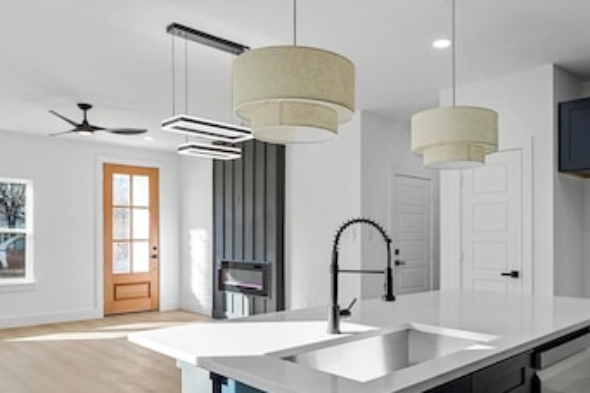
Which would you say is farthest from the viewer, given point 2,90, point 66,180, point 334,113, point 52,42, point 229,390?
point 66,180

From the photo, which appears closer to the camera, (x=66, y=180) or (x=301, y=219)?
(x=301, y=219)

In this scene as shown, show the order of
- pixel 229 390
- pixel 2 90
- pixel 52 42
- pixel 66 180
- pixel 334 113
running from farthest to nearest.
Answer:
pixel 66 180 > pixel 2 90 > pixel 52 42 > pixel 334 113 > pixel 229 390

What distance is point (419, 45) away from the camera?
4.03 meters

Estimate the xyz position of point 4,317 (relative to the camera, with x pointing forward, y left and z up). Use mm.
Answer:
(7505, 3995, -1716)

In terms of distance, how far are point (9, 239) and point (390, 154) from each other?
5.55 metres

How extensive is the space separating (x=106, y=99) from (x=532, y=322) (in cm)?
524

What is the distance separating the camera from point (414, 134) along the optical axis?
280 cm

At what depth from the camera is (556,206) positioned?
4.20m

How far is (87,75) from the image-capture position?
5.09 m

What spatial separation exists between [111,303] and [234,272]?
2.38m

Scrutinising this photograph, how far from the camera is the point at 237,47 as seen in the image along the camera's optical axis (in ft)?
13.6

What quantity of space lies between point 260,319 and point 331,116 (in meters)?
0.96

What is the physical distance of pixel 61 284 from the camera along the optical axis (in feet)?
26.3

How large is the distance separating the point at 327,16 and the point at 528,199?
240 cm

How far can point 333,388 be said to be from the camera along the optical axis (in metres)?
1.29

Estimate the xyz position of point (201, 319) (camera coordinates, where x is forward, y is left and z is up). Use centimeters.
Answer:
(807, 143, -195)

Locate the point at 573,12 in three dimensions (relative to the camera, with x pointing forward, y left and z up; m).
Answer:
(3.33, -1.90, 1.24)

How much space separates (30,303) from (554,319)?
754cm

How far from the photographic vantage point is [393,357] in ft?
6.89

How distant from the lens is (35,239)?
25.7 ft

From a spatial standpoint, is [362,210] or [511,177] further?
[362,210]

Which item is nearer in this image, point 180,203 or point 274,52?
point 274,52
